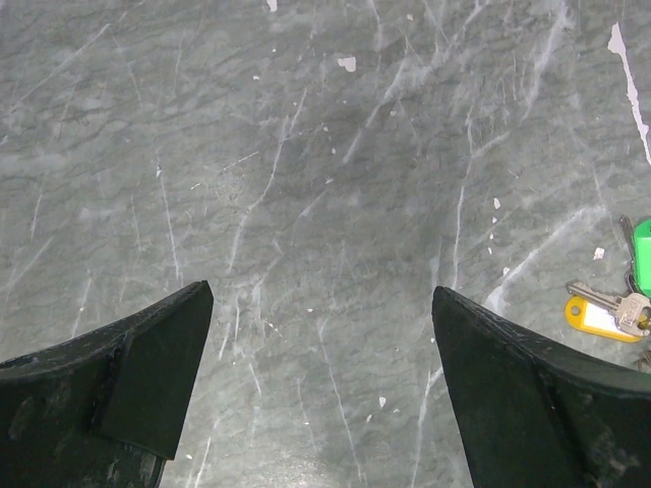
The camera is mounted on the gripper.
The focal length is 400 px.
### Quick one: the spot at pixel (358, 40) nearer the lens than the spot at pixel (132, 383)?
No

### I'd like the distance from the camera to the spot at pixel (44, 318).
0.262 meters

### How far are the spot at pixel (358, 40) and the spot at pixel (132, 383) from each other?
0.257 meters

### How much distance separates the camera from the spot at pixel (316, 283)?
0.255 meters

